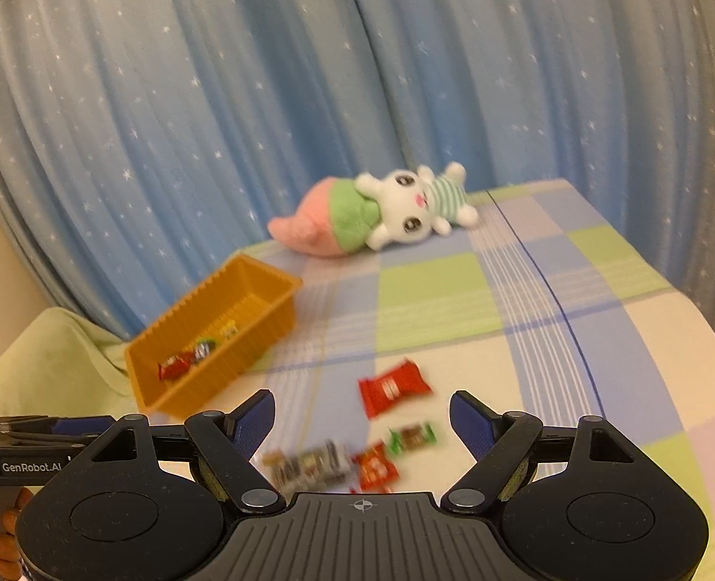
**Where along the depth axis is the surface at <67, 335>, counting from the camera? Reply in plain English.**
0.976 m from the camera.

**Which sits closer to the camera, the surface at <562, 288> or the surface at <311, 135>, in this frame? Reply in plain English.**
Pretty sure it's the surface at <562, 288>.

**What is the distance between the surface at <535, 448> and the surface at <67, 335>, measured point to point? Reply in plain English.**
approx 1.445 m

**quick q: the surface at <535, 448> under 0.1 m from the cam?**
yes

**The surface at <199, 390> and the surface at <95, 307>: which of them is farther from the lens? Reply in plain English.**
The surface at <95, 307>, I'd say.

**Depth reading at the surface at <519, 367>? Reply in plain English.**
Somewhere near 0.315 m.

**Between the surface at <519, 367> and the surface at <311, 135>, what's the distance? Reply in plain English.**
It comes to 0.701 m.

